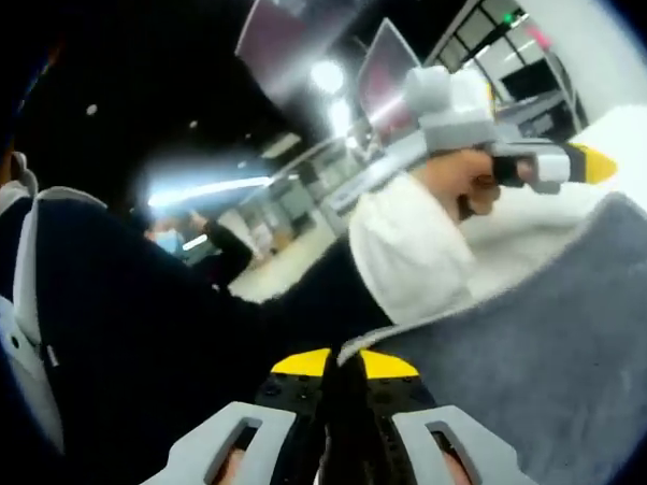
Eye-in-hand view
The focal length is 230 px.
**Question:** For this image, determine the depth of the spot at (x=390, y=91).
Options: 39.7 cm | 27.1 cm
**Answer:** 39.7 cm

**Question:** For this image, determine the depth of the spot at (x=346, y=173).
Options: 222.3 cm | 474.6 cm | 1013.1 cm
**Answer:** 474.6 cm

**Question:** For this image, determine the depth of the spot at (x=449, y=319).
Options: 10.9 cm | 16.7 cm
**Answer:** 16.7 cm

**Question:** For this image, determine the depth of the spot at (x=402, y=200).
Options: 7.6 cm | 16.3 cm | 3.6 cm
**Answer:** 16.3 cm

